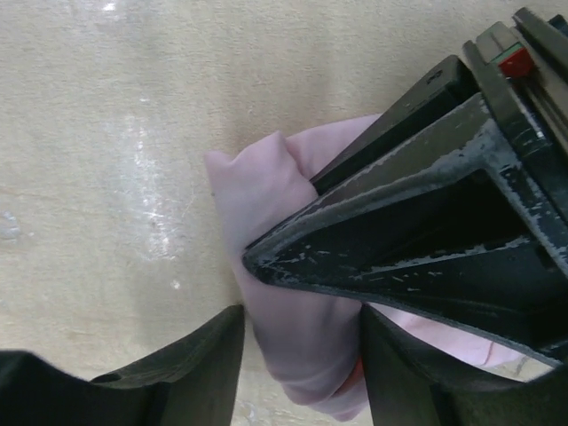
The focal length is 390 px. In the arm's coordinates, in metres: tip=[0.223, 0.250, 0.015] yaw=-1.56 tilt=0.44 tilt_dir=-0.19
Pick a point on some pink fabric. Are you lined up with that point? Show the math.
Pink fabric: at (305, 323)
Where the gripper would land: (299, 312)
Error right in the picture: about 0.000 m
Error up in the picture: about 0.005 m (as if seen from straight overhead; perspective puts the point's pixel below the landing spot)
Picture right, in the arm's axes = (cos(yaw), sin(yaw)) = (cos(-1.56), sin(-1.56)) = (0.011, -1.000)
Picture up, in the arm's axes = (-sin(yaw), cos(yaw)) = (1.000, 0.011)
Move = error right * picture right + error up * picture up = 0.000 * (0.011, -1.000) + 0.005 * (1.000, 0.011) = (0.005, 0.000) m
New position = tip + move = (0.223, 0.250) + (0.005, 0.000) = (0.228, 0.250) m
Distance to move = sqrt(0.005^2 + 0.000^2) = 0.005 m
Lined up (within 0.02 m)? 0.005 < 0.02, so yes
